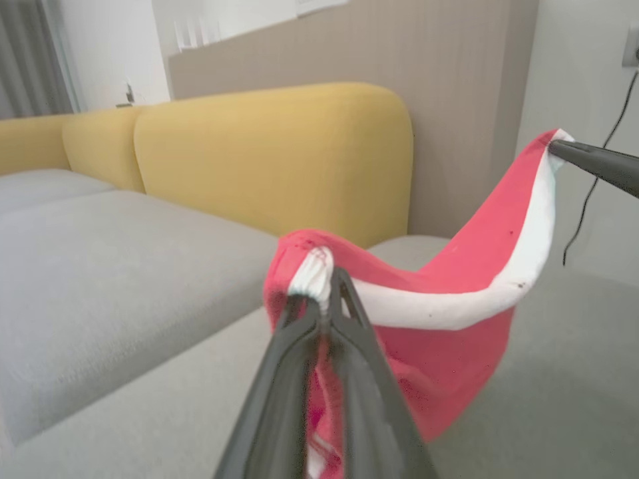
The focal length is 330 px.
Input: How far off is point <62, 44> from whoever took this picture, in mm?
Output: Roughly 2517 millimetres.
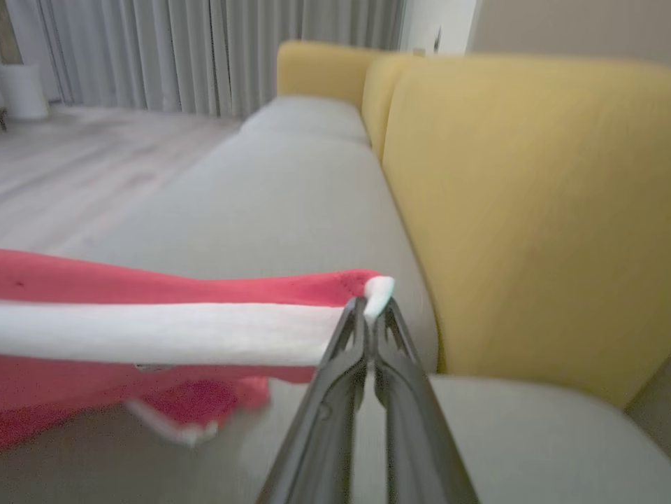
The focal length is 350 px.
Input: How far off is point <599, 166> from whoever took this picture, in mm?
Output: Roughly 317 millimetres.
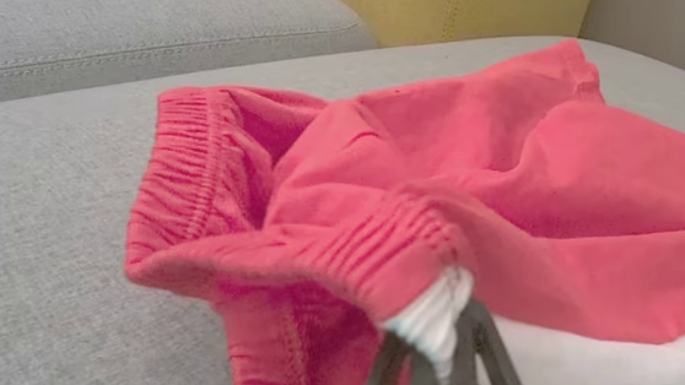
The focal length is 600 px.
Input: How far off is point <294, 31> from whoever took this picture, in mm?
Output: Roughly 610 millimetres.
